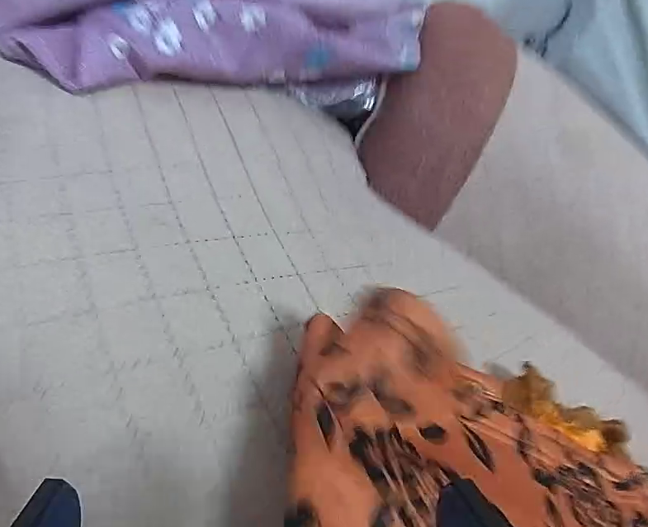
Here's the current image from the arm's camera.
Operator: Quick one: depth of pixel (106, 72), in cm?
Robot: It's 35.3 cm away.
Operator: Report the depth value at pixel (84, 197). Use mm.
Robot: It's about 272 mm away.
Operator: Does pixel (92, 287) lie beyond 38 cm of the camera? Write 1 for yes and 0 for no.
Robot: 0
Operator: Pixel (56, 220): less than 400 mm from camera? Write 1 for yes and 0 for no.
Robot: 1
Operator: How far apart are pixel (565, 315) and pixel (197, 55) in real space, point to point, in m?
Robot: Estimated: 0.435 m.
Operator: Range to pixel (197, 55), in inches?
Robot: That's 15.3 in.
